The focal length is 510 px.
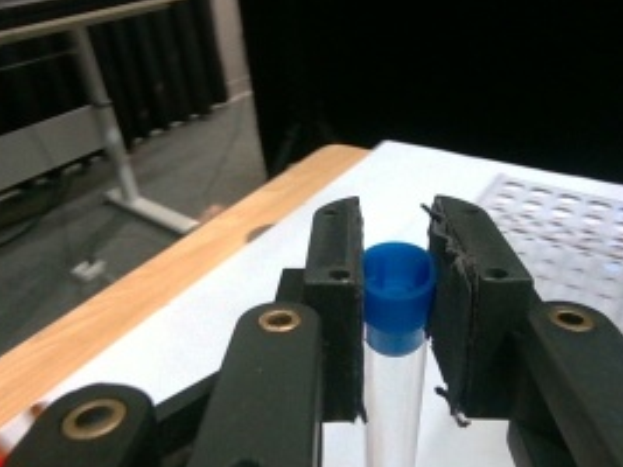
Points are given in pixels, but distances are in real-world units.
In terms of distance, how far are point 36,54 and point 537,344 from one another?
2172mm

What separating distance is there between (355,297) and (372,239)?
1.464ft

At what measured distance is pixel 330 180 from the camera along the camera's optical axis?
67.2 centimetres

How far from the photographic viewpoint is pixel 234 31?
8.870 ft

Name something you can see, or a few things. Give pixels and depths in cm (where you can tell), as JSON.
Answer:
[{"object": "blue cap", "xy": [397, 283], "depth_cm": 9.2}, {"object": "clear plastic grid tray", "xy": [589, 248]}]

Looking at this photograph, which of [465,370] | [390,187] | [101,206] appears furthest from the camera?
[101,206]

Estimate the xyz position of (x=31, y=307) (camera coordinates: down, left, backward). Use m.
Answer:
(0.208, 0.793, -1.491)

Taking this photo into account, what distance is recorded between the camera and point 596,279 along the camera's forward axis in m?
0.37

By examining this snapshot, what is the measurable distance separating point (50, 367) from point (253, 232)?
24.0 centimetres

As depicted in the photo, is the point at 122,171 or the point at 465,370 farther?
the point at 122,171

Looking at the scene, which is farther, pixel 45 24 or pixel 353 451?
pixel 45 24

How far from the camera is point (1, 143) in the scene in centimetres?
154.6

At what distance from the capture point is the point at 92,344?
45.5 centimetres

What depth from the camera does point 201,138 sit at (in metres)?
2.43

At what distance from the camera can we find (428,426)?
1.074 ft

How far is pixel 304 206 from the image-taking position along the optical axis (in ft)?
1.91

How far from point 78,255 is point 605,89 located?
156.0 centimetres

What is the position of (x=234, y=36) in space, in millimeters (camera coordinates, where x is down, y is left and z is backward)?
(-1055, 408, -2714)
